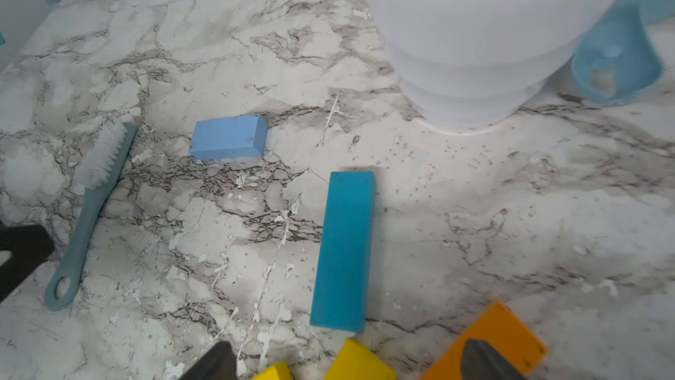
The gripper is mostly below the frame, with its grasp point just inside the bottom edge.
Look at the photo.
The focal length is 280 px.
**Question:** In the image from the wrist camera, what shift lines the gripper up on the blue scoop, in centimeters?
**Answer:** right by 14.4, then up by 8.0

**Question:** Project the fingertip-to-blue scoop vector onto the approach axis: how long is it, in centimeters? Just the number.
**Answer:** 10.2

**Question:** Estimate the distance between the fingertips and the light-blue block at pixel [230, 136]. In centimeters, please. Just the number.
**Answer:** 18.4

